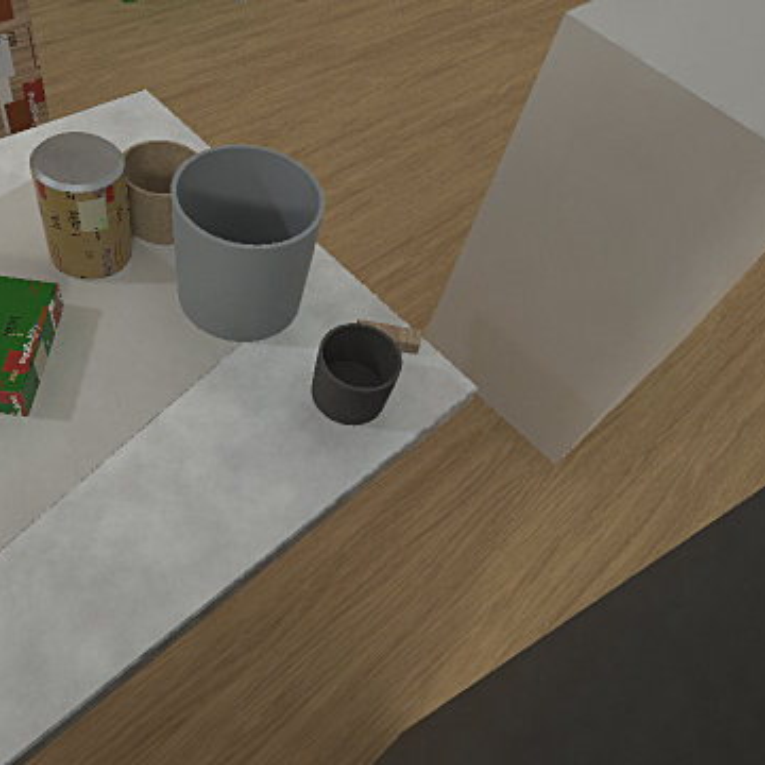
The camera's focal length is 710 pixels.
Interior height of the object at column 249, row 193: 11.5 cm
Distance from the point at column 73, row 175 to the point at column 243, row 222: 16.0 cm
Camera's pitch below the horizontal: 53 deg
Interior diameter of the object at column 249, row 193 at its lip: 11.5 cm
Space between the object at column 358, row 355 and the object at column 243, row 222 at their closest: 5.0 cm
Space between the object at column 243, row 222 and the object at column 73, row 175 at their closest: 4.6 cm
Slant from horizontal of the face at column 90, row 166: 0 deg
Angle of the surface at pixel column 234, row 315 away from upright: 2 deg
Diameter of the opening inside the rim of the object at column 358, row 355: 6.4 cm
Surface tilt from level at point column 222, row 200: 88 deg
